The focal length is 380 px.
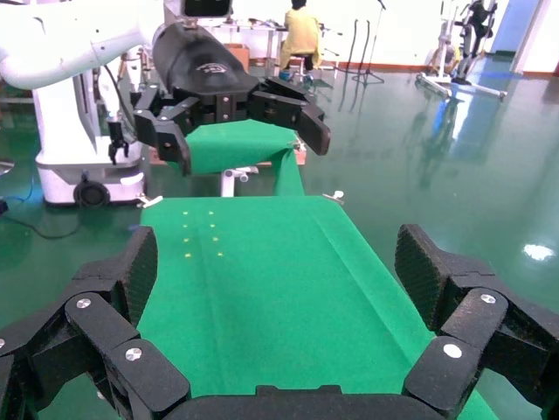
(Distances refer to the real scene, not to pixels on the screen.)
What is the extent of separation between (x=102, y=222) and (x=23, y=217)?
17.15 inches

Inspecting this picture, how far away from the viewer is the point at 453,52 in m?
5.139

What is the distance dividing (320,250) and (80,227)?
1.447 metres

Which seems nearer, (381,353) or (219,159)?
(381,353)

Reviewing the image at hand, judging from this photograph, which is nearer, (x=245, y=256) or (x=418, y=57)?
(x=245, y=256)

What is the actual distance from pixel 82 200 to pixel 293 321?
161.2cm

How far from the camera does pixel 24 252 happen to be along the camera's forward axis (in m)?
1.672

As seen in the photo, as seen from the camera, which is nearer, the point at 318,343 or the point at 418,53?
the point at 318,343

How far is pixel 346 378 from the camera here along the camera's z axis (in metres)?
0.643

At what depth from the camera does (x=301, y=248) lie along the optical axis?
0.939m

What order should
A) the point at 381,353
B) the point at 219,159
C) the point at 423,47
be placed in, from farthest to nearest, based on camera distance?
the point at 423,47, the point at 219,159, the point at 381,353

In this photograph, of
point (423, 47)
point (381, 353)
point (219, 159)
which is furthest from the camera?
point (423, 47)

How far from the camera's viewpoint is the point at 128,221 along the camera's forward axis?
6.376ft

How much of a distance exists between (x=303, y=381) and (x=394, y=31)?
5791mm

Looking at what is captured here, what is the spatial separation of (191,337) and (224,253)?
0.255 m

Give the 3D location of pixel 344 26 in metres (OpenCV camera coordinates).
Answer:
(0.884, -2.516, 5.317)

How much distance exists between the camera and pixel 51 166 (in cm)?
182.3

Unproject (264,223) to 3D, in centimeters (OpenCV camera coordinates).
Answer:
(-4.3, 3.7, 102.3)

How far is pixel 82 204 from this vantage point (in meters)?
1.947

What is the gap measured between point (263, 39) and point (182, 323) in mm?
4859

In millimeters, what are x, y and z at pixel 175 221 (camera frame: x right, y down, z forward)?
(-276, 32, 995)

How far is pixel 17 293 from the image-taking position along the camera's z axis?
4.793 feet

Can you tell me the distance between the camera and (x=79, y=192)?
1893 mm
